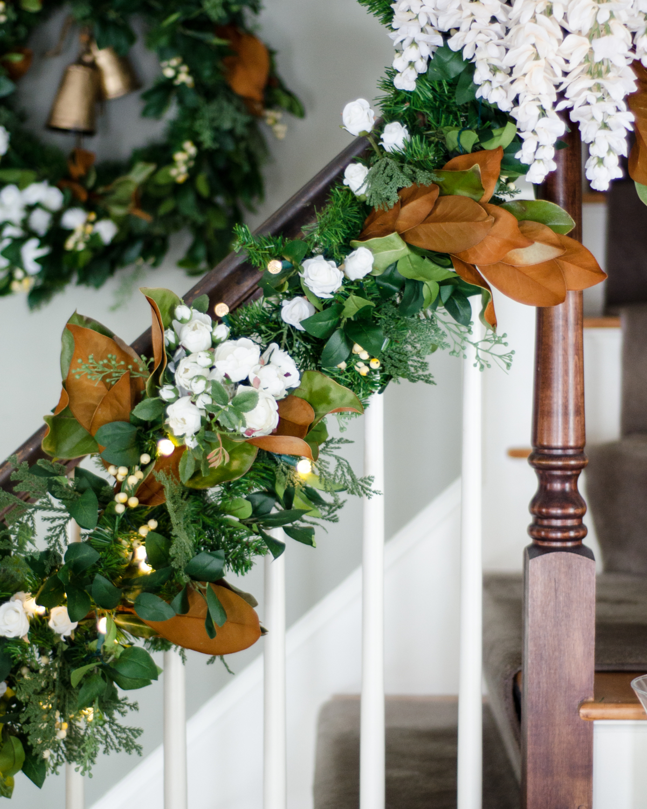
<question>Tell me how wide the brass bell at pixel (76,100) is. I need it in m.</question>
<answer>0.07 metres</answer>
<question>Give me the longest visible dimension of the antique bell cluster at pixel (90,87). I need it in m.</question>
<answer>0.17 metres</answer>
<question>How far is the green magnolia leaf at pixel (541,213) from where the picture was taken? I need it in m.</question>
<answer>0.92 metres</answer>
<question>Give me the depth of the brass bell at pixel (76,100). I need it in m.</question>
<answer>1.57 metres</answer>
